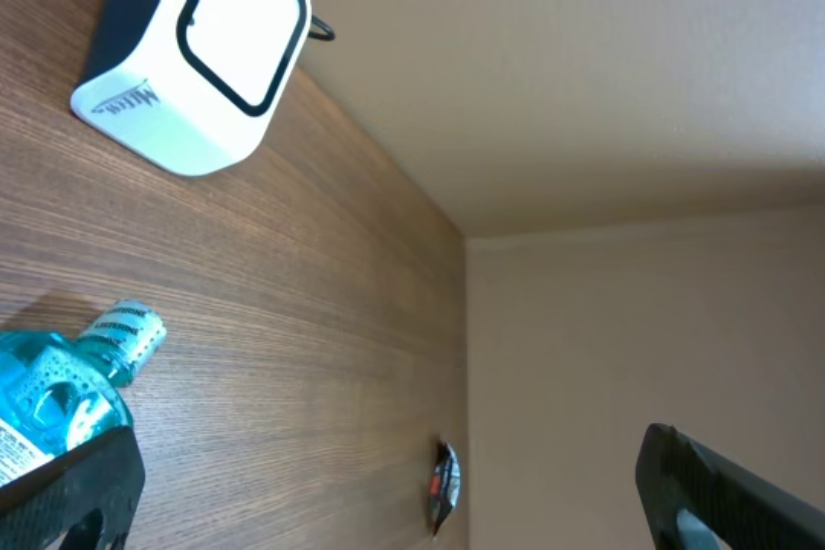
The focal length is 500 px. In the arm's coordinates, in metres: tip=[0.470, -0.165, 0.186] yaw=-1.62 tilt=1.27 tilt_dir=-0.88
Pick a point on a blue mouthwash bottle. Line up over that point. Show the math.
Blue mouthwash bottle: at (32, 402)
Spot straight below the gripper: left of the picture
Gap right in the picture ≈ 0.036 m
Gap up in the picture ≈ 0.006 m
Picture right, in the arm's axes = (cos(yaw), sin(yaw)) = (cos(-1.62), sin(-1.62)) = (-0.049, -0.999)
Picture up, in the arm's axes = (-sin(yaw), cos(yaw)) = (0.999, -0.049)
Move = gap right * picture right + gap up * picture up = 0.036 * (-0.049, -0.999) + 0.006 * (0.999, -0.049) = (0.004, -0.036) m
Goal = tip + move = (0.470, -0.165) + (0.004, -0.036) = (0.474, -0.201) m
Length of the move = sqrt(0.004^2 + (-0.036)^2) = 0.036 m
Lined up already (within 0.02 m)? 0.036 >= 0.02, so no
